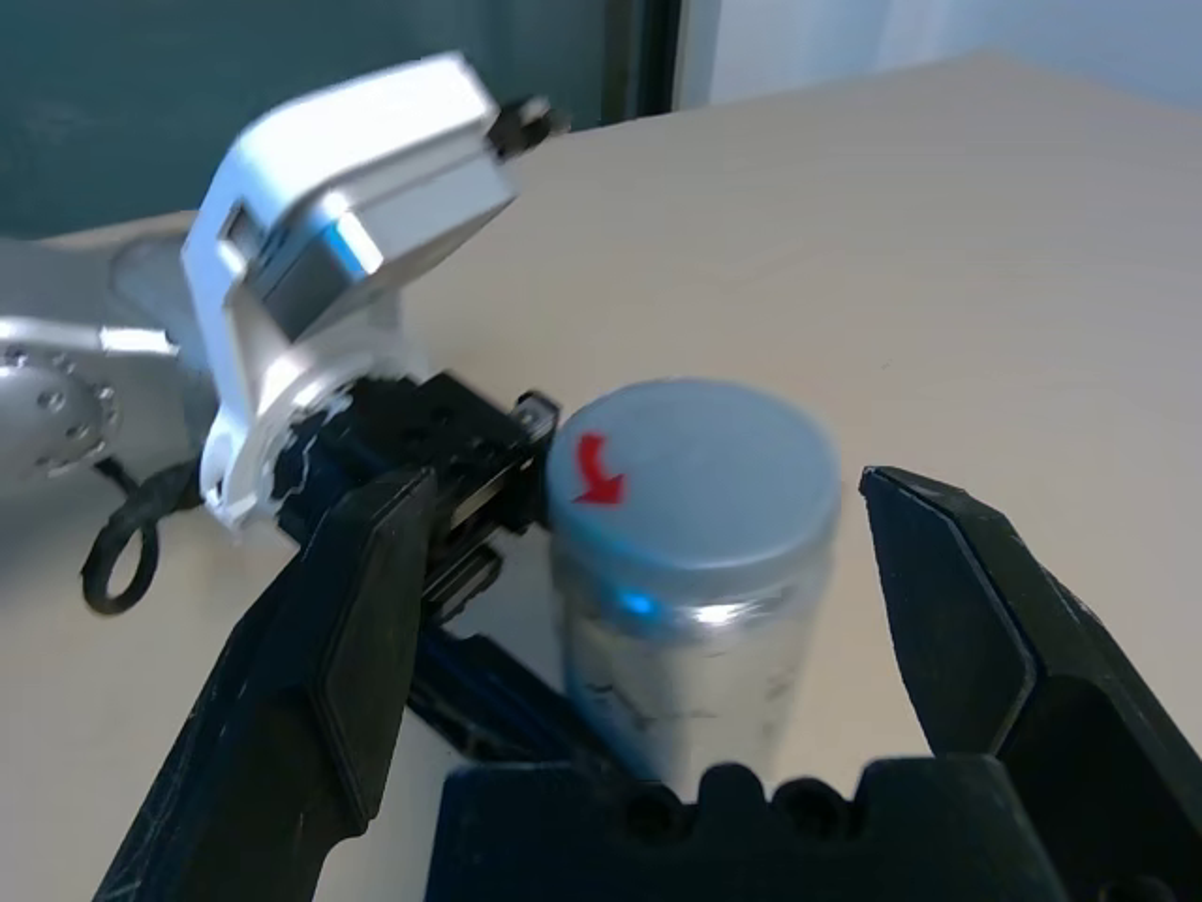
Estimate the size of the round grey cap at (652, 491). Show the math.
Actual size ~ 4.8 cm
Edge pixels: (549, 491), (838, 491)
Size in pixels = 838 - 549 = 289 px
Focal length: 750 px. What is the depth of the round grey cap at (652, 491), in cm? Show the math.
Distance from the camera = focal length * actual size / size in pixels = 750 * 4.8 / 289 = 12.5 cm
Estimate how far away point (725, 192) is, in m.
0.643
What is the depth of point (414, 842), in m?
0.240
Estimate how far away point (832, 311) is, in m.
0.503
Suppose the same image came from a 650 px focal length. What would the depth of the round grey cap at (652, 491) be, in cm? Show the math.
Distance from the camera = focal length * actual size / size in pixels = 650 * 4.8 / 289 = 10.8 cm
